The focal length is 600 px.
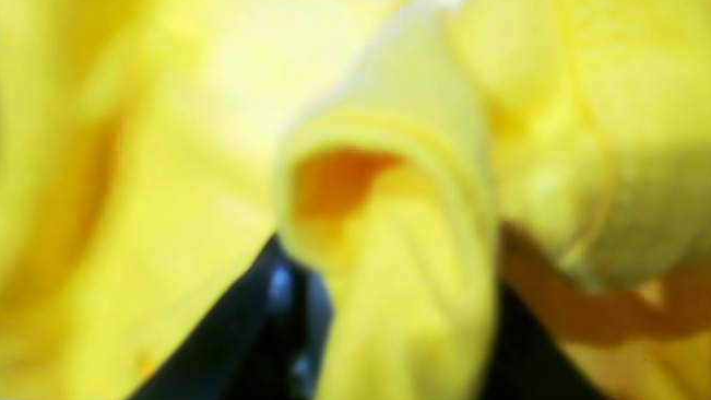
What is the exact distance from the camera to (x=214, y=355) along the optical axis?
2.98 inches

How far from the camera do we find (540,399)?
67mm

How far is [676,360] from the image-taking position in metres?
0.158

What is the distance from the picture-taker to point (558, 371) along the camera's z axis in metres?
0.073

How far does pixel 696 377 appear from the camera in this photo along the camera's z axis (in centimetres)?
15.6

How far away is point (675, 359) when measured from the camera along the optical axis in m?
0.158
